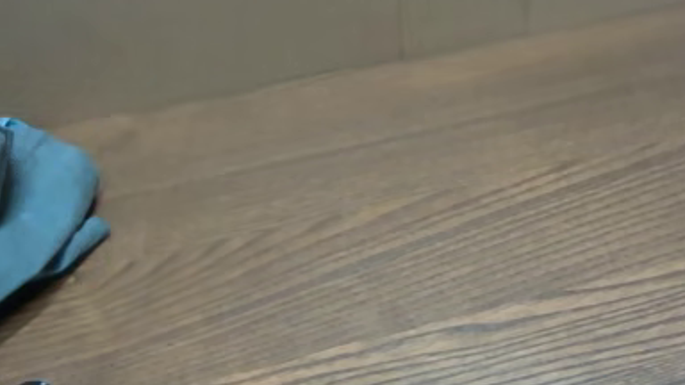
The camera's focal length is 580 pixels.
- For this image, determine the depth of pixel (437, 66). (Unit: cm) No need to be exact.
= 61
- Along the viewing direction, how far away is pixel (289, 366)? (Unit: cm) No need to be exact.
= 31
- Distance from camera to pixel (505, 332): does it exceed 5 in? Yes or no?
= yes
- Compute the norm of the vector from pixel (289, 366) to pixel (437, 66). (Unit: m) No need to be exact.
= 0.40
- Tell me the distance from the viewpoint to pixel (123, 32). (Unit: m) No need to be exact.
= 0.55
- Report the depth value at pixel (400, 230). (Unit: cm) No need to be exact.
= 39
